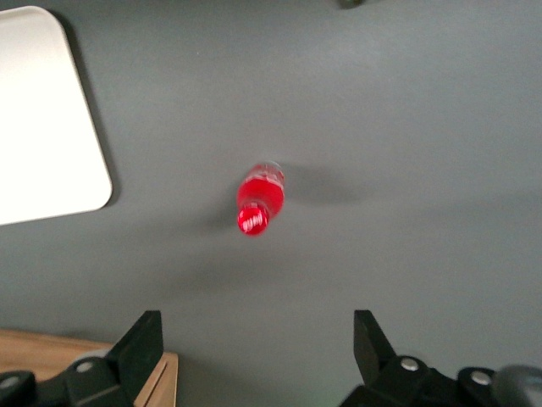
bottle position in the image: (258,199)
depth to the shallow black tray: no shallow black tray in this image
